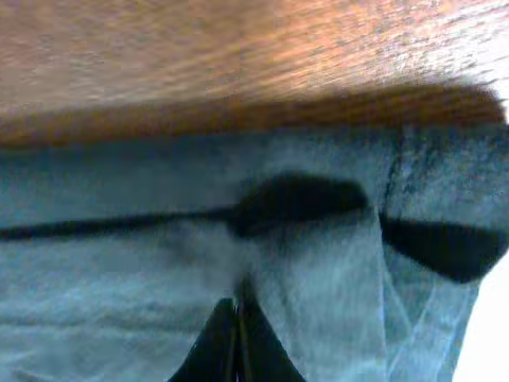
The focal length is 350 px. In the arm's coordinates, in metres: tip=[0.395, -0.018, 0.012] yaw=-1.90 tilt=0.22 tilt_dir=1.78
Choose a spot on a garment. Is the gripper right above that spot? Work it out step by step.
Garment: at (81, 247)
Where the gripper would land: (242, 290)
Offset right in the picture ≈ -0.054 m
Offset up in the picture ≈ 0.005 m
Picture right, in the arm's axes = (cos(yaw), sin(yaw)) = (cos(-1.90), sin(-1.90)) = (-0.323, -0.946)
Picture up, in the arm's axes = (-sin(yaw), cos(yaw)) = (0.946, -0.323)
Move = offset right × picture right + offset up × picture up = -0.054 × (-0.323, -0.946) + 0.005 × (0.946, -0.323) = (0.022, 0.049) m
Goal = tip + move = (0.395, -0.018) + (0.022, 0.049) = (0.417, 0.031) m
Distance to move = √(0.022² + 0.049²) = 0.054 m
Lined up (within 0.02 m)? 0.054 ≥ 0.02, so no
